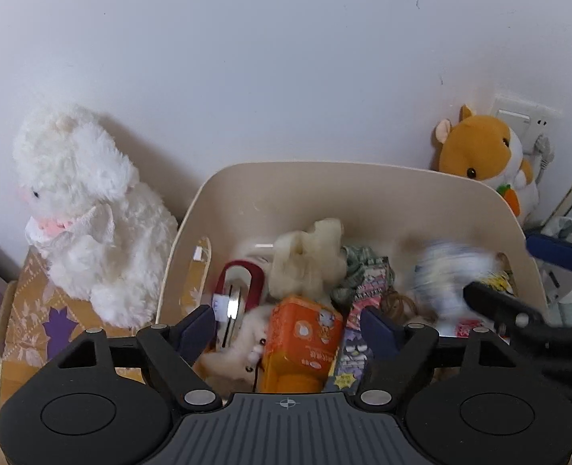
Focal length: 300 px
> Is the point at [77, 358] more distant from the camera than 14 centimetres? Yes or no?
no
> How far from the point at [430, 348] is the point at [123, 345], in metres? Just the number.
0.099
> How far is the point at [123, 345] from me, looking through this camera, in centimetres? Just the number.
8.3
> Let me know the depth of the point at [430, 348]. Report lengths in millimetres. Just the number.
79
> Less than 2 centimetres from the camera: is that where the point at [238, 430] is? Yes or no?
no
